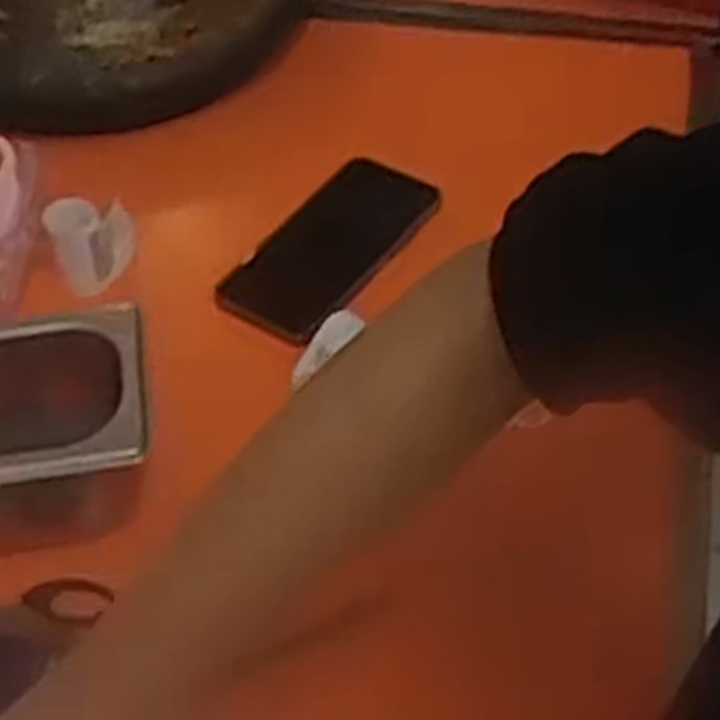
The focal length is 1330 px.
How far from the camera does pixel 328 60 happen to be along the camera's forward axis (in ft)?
3.413

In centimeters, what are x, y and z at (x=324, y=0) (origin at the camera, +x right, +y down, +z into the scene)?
(-2.9, -28.9, 105.1)

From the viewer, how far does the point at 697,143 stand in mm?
409

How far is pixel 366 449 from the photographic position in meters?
0.439

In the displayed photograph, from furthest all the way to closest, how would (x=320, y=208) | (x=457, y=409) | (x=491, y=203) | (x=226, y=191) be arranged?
(x=491, y=203), (x=226, y=191), (x=320, y=208), (x=457, y=409)

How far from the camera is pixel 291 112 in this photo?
1.021 meters

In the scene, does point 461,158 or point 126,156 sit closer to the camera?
point 126,156

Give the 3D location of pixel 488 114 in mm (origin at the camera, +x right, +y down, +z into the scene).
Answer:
(103, -197, 1057)

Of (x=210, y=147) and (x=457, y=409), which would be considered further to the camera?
(x=210, y=147)

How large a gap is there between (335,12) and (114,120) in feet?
0.651

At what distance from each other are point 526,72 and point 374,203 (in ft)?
0.735

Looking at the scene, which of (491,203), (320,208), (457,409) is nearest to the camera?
(457,409)

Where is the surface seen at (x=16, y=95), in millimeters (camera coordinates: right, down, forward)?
(-256, -197, 978)

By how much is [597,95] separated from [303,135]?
0.242 metres

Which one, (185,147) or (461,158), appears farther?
(461,158)

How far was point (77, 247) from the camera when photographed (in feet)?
2.766

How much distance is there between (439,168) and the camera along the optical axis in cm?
107.0

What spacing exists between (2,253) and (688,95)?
0.567m

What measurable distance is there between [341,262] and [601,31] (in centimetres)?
32.1

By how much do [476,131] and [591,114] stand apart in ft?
0.317

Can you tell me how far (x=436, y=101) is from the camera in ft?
3.436

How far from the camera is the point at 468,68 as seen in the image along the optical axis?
1041 mm

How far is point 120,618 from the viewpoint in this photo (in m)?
0.411
